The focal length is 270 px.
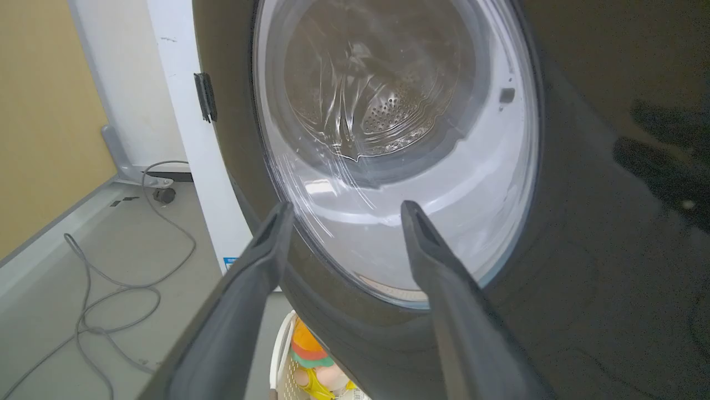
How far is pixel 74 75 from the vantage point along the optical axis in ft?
2.484

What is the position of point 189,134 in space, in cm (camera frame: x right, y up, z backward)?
(-25.0, 9.0, -41.4)

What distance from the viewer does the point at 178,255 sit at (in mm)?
764

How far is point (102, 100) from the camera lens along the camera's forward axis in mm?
865

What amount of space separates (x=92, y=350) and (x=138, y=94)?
75.5 centimetres

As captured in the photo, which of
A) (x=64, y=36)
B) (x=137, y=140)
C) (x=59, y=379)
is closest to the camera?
(x=59, y=379)

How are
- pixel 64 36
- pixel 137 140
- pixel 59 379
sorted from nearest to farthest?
pixel 59 379 < pixel 64 36 < pixel 137 140

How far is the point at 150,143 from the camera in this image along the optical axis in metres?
0.971

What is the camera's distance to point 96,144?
860 mm

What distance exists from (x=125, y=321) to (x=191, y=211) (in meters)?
0.405

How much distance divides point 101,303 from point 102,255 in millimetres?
188

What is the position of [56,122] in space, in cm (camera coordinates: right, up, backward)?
(-83.7, 20.1, -72.7)

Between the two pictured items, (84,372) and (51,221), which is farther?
(51,221)

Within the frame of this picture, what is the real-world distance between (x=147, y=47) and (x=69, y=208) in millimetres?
545

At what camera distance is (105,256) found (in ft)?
2.456

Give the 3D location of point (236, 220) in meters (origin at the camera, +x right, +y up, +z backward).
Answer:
(-0.219, -0.053, -0.514)

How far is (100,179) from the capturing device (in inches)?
34.92

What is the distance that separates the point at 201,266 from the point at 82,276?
31.0 cm

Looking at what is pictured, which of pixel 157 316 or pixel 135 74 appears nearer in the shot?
pixel 157 316

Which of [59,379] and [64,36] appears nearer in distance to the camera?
[59,379]

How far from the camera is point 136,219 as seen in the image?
34.97 inches

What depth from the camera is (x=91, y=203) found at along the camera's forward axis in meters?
0.883

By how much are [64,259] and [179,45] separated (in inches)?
31.77
